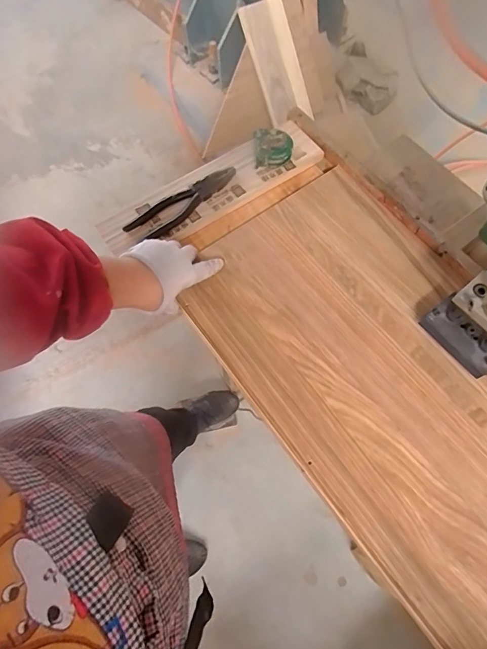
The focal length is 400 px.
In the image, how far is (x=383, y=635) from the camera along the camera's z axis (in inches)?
42.28

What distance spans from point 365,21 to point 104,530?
1874mm

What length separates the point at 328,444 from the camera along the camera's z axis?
48.0cm

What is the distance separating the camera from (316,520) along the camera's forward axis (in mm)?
1181

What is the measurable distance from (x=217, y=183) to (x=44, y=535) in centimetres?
50.8

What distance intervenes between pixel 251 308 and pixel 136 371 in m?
0.920

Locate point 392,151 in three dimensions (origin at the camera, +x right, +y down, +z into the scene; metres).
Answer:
(0.294, -0.341, 0.795)

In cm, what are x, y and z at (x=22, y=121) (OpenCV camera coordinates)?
(-81.7, -74.9, 148.6)

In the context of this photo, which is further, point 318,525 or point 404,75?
point 404,75

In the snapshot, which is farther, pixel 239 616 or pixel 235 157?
pixel 239 616

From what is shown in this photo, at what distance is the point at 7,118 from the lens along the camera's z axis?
1.485 metres

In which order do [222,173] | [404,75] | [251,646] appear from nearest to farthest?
[222,173]
[251,646]
[404,75]

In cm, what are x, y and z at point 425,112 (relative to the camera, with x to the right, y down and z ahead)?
(59.7, -69.6, 132.2)

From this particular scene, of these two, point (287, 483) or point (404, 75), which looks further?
point (404, 75)

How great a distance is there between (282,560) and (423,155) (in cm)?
109.6

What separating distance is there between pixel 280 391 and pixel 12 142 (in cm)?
145.4

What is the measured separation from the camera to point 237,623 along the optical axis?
3.587 feet

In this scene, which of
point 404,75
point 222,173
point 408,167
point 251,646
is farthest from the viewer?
point 404,75

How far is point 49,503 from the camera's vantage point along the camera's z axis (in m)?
0.266

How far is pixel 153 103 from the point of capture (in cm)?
150.2

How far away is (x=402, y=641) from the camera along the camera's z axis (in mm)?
1061

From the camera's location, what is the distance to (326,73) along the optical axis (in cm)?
135.9

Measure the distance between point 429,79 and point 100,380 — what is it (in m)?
1.464
